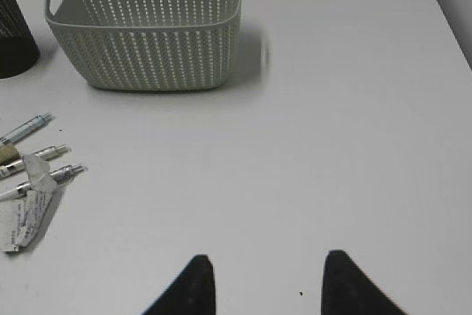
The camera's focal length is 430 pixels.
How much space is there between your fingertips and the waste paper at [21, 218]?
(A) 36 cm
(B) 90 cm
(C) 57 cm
(A)
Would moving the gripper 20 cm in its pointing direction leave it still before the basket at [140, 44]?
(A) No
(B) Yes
(B)
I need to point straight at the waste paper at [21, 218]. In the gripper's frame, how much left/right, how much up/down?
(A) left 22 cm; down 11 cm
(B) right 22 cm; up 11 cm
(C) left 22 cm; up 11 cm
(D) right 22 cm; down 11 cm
(A)
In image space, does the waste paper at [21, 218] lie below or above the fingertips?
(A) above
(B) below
(A)
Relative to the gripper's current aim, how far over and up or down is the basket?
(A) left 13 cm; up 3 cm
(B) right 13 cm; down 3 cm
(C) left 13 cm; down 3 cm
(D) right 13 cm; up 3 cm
(A)
